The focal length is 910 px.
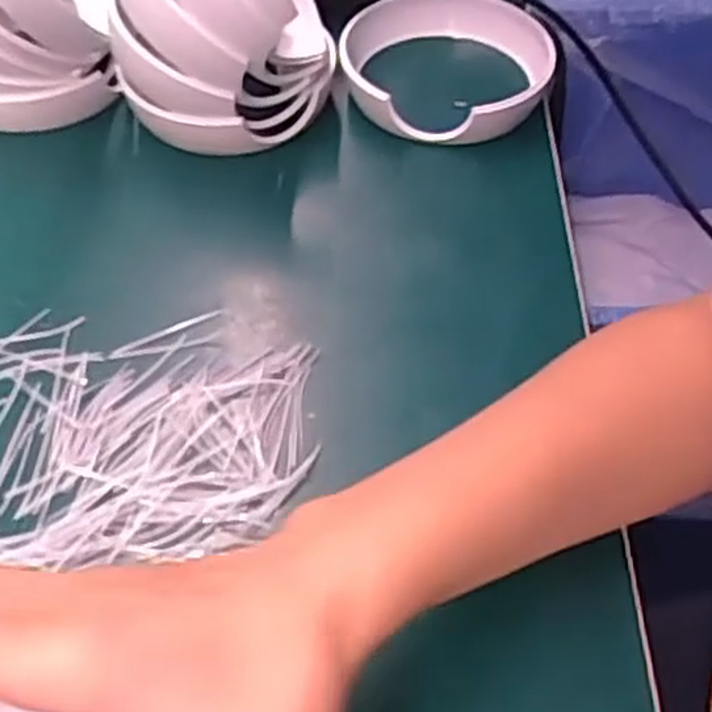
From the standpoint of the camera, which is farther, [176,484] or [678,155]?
[678,155]

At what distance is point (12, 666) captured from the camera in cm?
19.6

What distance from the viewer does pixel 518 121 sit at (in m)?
0.487

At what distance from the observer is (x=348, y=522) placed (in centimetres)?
25.1

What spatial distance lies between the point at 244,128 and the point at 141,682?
0.326 metres

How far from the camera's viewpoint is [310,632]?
0.220m

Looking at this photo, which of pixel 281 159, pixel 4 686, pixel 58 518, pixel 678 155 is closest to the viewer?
pixel 4 686

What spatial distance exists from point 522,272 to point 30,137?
0.909 ft

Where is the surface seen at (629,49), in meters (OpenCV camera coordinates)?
(0.275, -0.308, 0.899)

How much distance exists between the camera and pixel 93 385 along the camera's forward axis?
387 millimetres

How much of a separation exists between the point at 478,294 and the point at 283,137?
5.69 inches

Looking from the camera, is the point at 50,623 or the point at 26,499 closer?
the point at 50,623

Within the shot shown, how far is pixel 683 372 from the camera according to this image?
30.7cm

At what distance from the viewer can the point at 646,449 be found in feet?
0.978

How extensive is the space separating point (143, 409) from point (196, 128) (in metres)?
0.162

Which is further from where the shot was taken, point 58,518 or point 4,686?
point 58,518

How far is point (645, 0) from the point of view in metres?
0.914

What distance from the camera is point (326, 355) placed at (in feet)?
1.312

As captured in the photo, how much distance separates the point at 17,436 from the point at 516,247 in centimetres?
24.1

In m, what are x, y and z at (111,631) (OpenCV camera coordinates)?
(-0.054, 0.061, 0.206)

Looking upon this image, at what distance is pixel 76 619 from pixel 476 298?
0.855 feet

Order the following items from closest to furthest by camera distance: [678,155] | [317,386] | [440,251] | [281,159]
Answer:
1. [317,386]
2. [440,251]
3. [281,159]
4. [678,155]

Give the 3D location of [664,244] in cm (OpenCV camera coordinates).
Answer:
(36.3, -13.1, 106.5)
